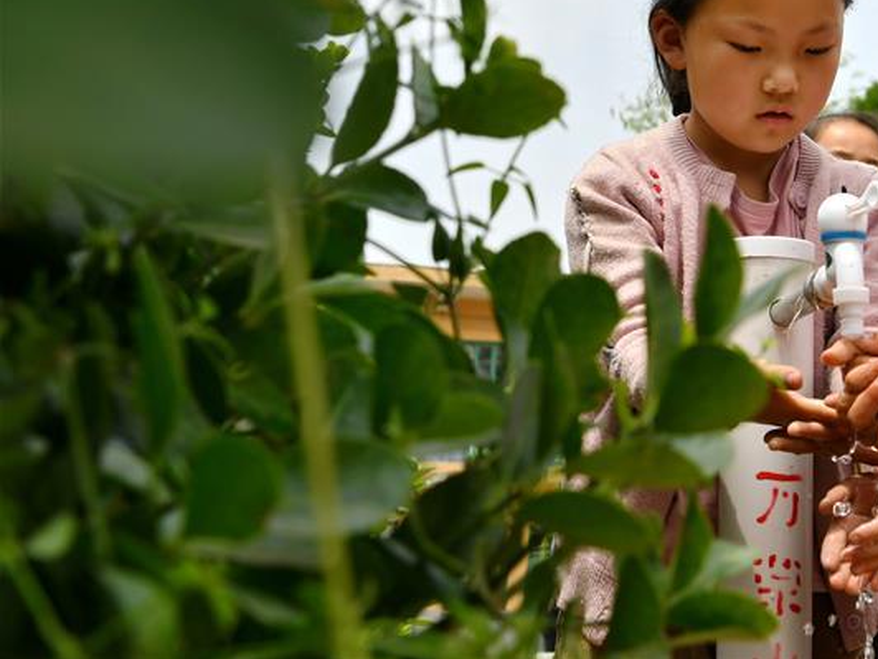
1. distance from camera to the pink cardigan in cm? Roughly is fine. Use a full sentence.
The estimated depth of the pink cardigan from the camera is 157 centimetres.
